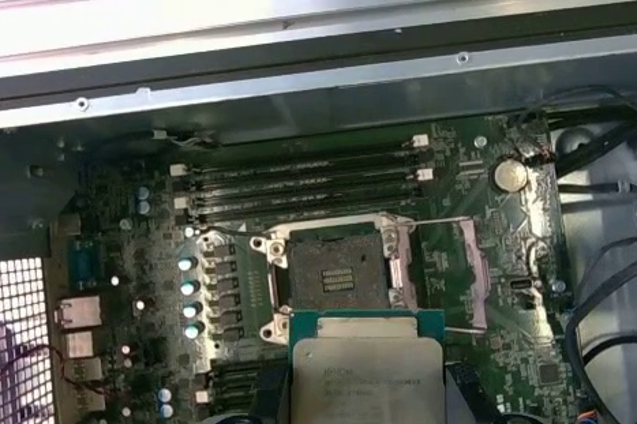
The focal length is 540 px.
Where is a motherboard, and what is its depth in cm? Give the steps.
Location: (205, 240)
Edges: (69, 283), (567, 274)
Size in pixels = √((567 - 69)² + (283 - 274)²) = 498 px
Real size ≈ 30.4 cm
Distance = focal length × real size / size in pixels = 540 × 30.4 / 498 = 33.0 cm
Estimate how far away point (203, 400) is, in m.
0.313
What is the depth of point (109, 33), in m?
0.374
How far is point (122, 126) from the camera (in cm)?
27.3
